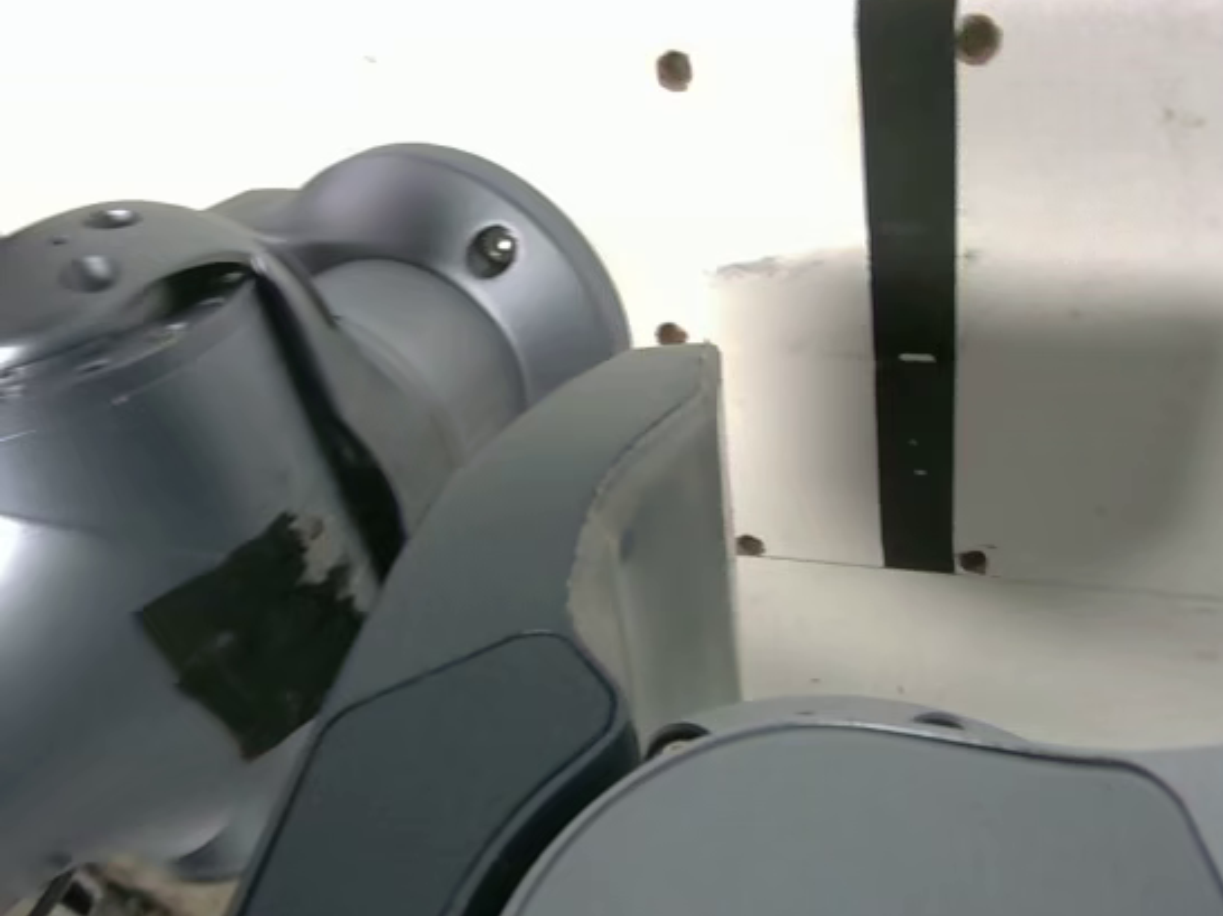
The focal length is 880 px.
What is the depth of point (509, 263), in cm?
21.2
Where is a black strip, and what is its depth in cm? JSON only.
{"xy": [903, 30], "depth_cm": 17.6}
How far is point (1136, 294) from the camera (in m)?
0.191
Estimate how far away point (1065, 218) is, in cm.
18.7
